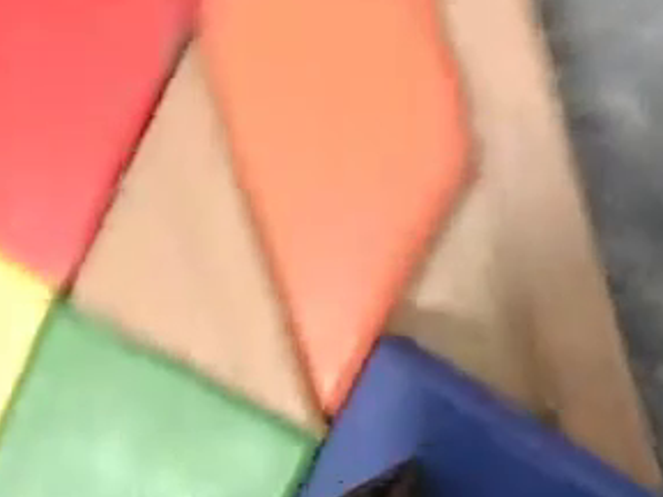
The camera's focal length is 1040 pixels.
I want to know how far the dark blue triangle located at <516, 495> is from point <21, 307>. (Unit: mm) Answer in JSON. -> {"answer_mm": 69}
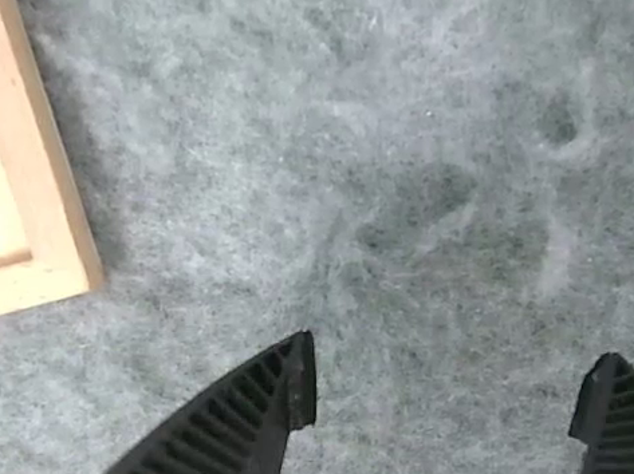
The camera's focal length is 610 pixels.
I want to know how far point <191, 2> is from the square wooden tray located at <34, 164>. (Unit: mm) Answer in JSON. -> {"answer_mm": 48}
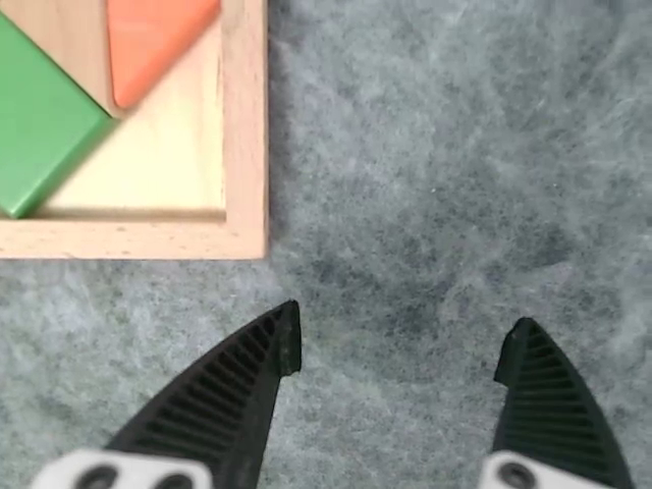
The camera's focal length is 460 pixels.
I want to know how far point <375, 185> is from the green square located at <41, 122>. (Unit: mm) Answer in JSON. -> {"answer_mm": 85}
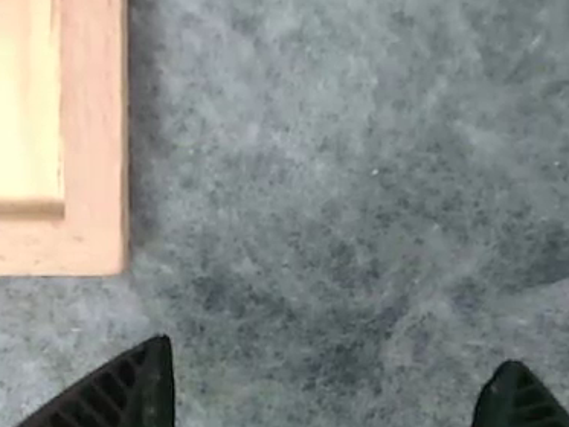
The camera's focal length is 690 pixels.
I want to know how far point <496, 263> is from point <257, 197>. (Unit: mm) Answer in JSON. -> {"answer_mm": 48}
